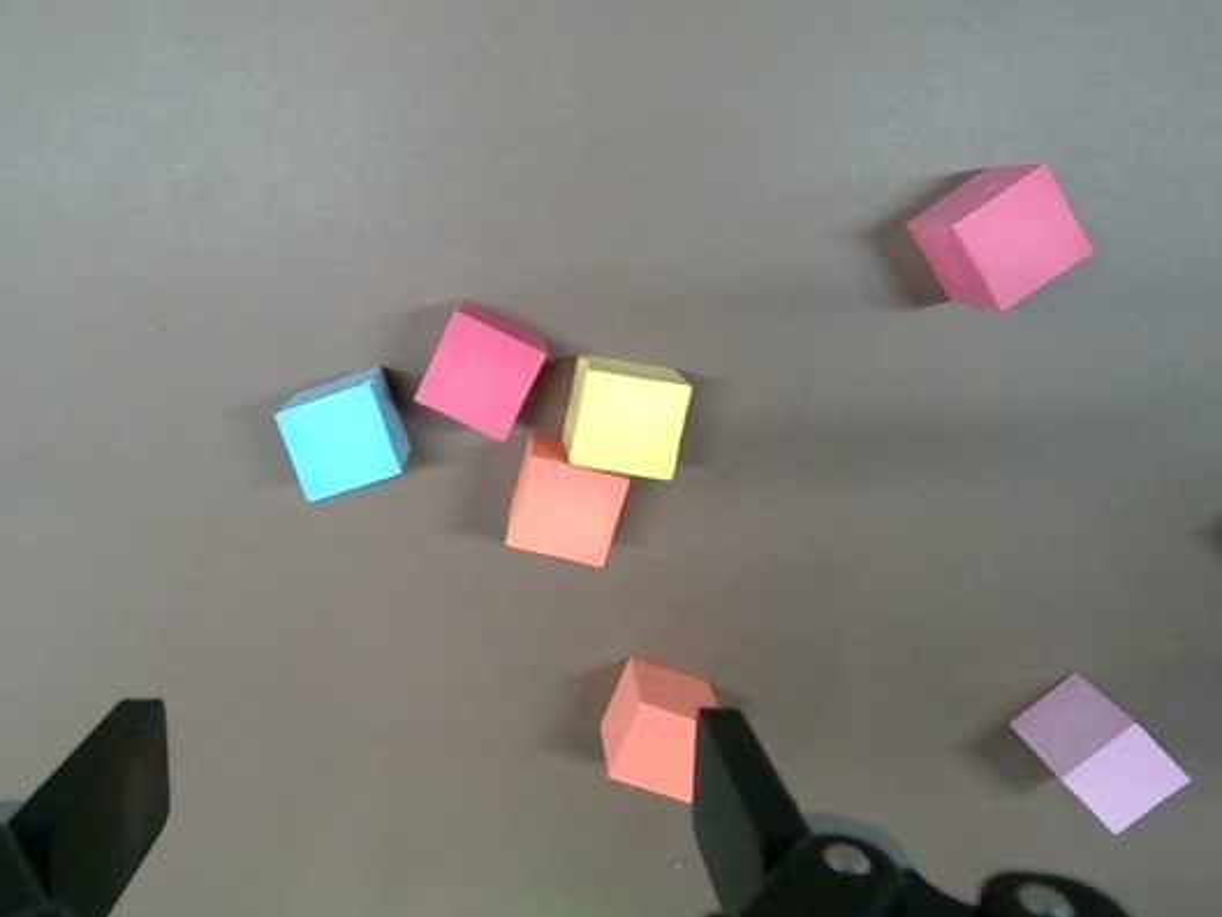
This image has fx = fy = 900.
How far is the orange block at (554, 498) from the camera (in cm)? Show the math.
Physical size ≈ 6.4 cm
Opposite edges: (517, 488), (617, 517)
Size in pixels = √((617 - 517)² + (517 - 488)²) = 104 px
Distance = focal length · physical size / size in pixels = 900 · 6.4 / 104 = 55.4 cm
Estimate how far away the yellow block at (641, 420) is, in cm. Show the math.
Physical size ≈ 6.9 cm
Opposite edges: (570, 407), (684, 428)
Size in pixels = √((684 - 570)² + (428 - 407)²) = 116 px
Distance = focal length · physical size / size in pixels = 900 · 6.9 / 116 = 53.5 cm
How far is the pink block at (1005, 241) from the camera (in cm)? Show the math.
Physical size ≈ 7.9 cm
Opposite edges: (966, 181), (1036, 290)
Size in pixels = √((1036 - 966)² + (290 - 181)²) = 130 px
Distance = focal length · physical size / size in pixels = 900 · 7.9 / 130 = 54.7 cm
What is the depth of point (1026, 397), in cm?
58.5
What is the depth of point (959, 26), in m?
0.535
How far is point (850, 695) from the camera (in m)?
0.637
